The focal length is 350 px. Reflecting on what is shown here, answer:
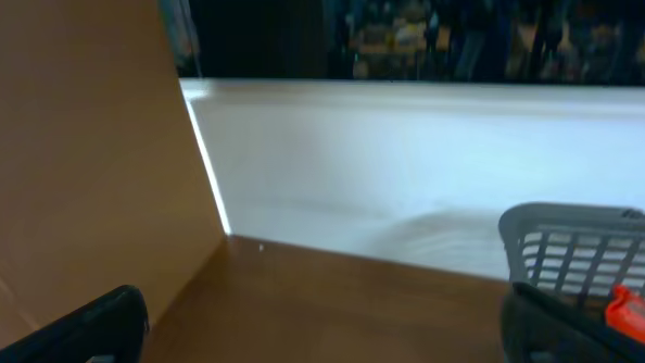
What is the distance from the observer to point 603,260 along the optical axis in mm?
479

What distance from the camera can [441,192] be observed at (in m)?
0.67

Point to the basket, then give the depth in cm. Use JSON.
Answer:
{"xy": [576, 227], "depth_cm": 46.7}

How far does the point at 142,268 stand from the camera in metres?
0.67

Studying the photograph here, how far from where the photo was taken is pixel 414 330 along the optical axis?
0.64 metres

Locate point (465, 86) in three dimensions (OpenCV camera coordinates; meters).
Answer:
(0.242, -0.161, 0.588)

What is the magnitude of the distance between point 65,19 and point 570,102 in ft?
2.47

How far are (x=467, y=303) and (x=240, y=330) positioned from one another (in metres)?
0.44

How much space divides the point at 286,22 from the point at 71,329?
0.73 metres

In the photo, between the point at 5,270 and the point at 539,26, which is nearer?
the point at 5,270

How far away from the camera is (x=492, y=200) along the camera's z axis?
64.0 cm

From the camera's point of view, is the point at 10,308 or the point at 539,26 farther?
the point at 539,26

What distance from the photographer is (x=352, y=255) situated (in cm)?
82.4

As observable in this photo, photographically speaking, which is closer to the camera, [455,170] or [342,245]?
[455,170]

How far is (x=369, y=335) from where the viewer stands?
25.37 inches

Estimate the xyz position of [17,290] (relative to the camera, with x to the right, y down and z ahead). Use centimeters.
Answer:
(-40.3, 14.4, 47.3)

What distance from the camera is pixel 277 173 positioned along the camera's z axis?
0.78m

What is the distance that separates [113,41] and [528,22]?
69.5 centimetres
